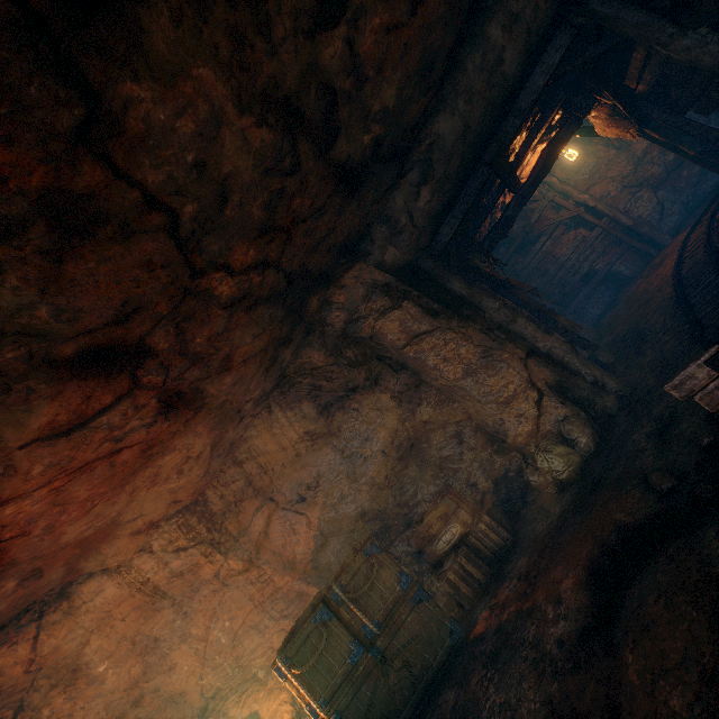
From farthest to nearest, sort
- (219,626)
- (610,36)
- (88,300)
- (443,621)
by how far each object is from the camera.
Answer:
(219,626) → (610,36) → (443,621) → (88,300)

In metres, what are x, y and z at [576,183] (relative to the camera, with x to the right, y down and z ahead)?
(7.66, -6.20, 12.67)

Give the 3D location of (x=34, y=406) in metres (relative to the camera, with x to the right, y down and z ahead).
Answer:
(-2.96, 0.42, 3.27)

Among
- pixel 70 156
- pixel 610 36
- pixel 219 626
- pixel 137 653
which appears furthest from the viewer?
pixel 219 626

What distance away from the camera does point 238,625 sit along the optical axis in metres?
7.64

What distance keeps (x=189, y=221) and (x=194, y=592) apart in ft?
25.6

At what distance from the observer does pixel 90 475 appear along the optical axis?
4375 millimetres

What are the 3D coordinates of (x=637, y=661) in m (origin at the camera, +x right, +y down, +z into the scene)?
(1.94, 2.11, 2.51)

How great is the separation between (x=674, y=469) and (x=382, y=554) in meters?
3.85

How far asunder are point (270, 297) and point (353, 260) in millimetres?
2108

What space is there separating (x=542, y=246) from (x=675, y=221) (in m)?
3.98

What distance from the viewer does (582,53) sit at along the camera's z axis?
227 inches

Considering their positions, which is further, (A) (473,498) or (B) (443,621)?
(A) (473,498)

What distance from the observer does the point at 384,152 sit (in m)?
5.11

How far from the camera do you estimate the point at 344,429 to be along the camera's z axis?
8.28 m

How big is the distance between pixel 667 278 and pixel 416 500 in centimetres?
829

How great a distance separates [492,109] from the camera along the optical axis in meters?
5.79

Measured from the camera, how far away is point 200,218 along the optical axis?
328 cm

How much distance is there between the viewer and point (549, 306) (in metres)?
13.4

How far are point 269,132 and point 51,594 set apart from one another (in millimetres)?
7699

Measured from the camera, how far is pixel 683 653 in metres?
2.21

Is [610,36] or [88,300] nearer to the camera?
[88,300]
